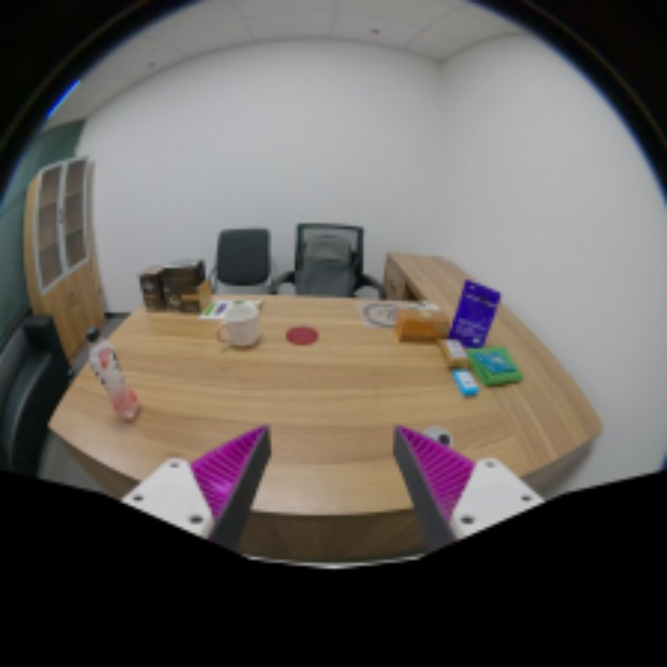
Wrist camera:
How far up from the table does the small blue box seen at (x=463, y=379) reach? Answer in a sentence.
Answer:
Its top is 23 millimetres up.
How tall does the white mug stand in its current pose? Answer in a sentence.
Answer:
Its top is 90 millimetres up.
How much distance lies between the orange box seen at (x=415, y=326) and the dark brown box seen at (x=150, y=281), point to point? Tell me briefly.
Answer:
Around 872 millimetres, point to point.
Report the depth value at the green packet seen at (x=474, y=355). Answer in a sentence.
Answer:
The depth is 650 millimetres.
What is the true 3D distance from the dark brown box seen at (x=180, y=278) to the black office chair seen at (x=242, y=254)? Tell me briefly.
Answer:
About 975 millimetres apart.
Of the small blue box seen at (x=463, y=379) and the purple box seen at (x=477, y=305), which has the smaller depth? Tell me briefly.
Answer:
Going with the small blue box.
